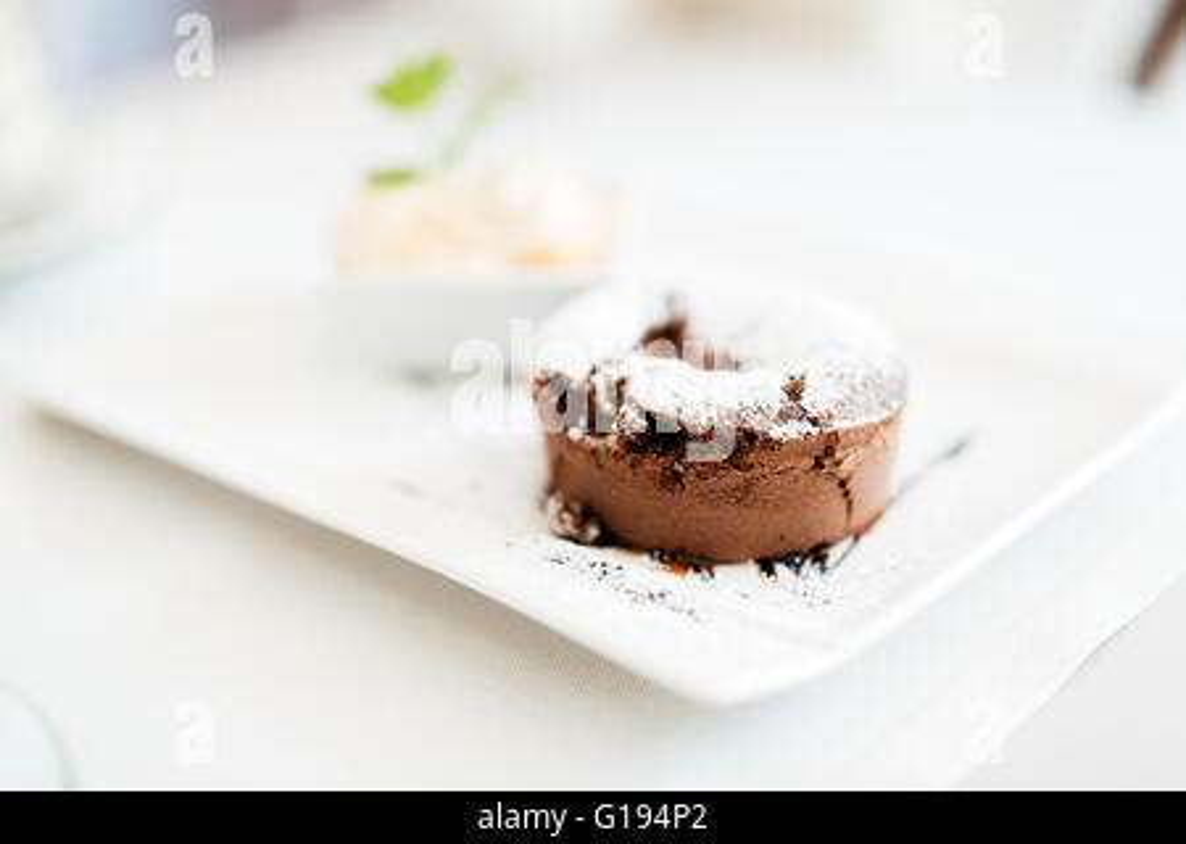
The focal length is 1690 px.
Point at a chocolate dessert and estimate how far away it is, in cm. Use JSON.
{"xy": [718, 420], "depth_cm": 32.9}
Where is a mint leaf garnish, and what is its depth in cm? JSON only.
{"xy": [415, 83], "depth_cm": 42.1}
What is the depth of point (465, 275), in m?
0.410
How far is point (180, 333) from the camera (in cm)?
43.5
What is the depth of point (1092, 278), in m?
0.467
